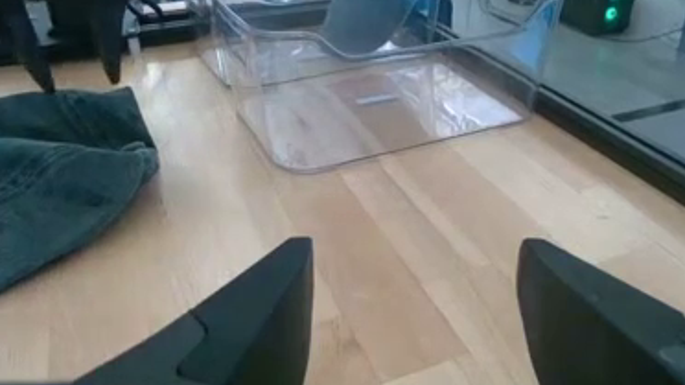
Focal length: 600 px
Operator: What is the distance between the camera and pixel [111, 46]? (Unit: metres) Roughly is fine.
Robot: 0.45 metres
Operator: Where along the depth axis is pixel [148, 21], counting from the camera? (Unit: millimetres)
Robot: 705 millimetres
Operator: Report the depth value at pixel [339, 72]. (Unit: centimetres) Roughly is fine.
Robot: 43 centimetres
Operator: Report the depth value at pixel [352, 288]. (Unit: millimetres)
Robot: 333 millimetres
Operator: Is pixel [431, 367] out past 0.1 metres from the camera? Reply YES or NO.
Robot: YES
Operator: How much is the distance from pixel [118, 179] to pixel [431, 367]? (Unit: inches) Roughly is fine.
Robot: 9 inches
